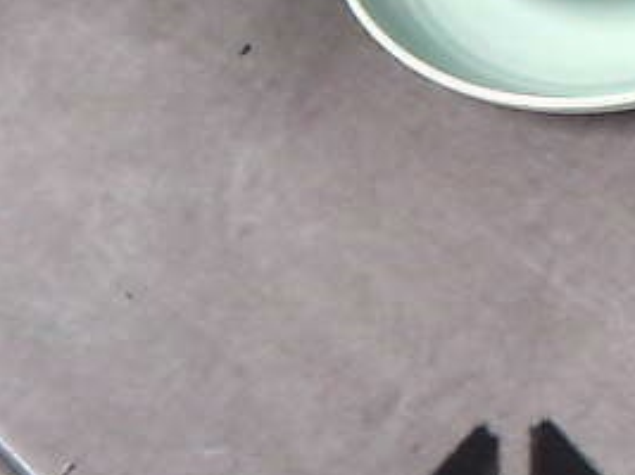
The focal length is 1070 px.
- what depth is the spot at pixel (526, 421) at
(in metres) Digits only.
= 0.304
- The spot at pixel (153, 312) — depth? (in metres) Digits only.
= 0.372
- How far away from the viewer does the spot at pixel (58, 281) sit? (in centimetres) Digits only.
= 39.3
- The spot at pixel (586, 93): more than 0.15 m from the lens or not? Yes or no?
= yes
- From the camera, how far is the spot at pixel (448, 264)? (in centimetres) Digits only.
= 33.4
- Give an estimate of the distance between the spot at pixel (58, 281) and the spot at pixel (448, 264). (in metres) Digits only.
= 0.141
